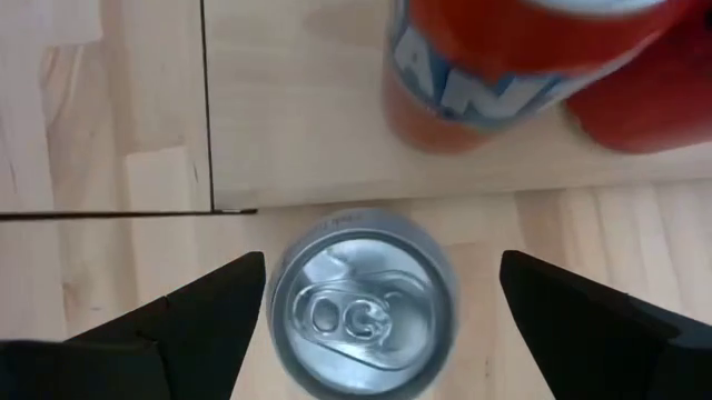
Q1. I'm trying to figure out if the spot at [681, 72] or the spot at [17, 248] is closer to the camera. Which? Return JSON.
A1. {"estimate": "spot at [681, 72]"}

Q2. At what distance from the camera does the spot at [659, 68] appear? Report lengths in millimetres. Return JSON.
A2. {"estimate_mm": 123}

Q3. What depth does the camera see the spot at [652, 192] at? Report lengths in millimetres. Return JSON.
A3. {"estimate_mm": 222}

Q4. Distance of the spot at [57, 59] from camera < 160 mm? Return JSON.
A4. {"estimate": false}

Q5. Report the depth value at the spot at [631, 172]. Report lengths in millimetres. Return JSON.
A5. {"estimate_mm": 181}

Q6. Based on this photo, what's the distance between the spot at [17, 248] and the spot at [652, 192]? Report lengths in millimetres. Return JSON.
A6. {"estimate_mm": 405}

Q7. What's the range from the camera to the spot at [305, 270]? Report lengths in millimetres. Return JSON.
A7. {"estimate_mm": 108}

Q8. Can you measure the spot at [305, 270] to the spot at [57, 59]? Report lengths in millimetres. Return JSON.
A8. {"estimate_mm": 249}

